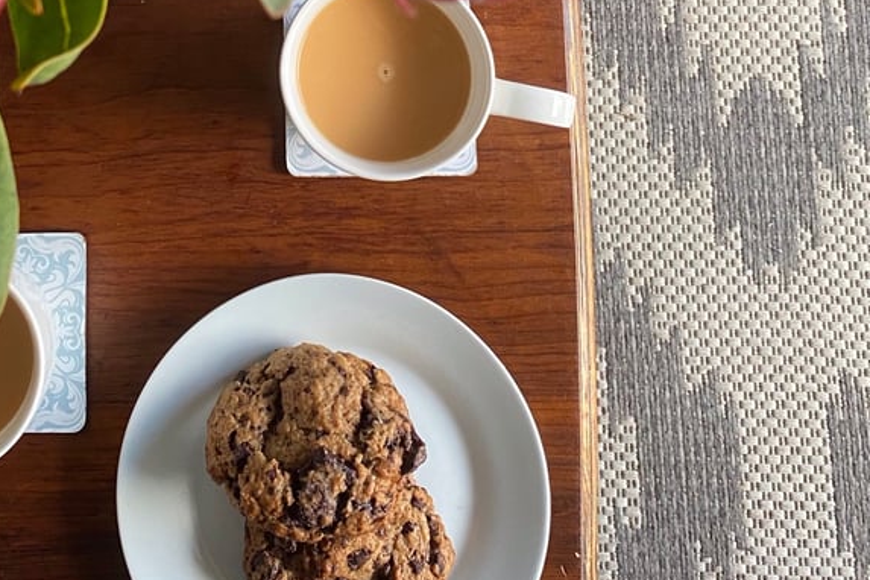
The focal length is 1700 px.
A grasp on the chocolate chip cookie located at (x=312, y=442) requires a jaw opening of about 10 centimetres.
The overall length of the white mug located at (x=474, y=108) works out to 13 centimetres.
